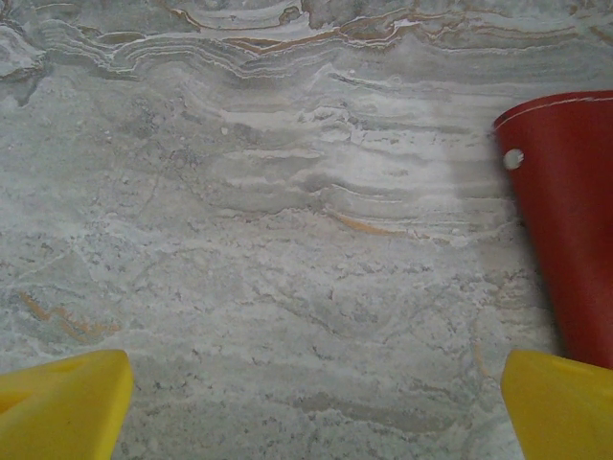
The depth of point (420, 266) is 123 mm.
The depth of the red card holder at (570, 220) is 115 mm.
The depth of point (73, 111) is 133 mm.
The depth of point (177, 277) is 119 mm.
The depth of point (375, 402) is 112 mm.
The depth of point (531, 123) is 124 mm.
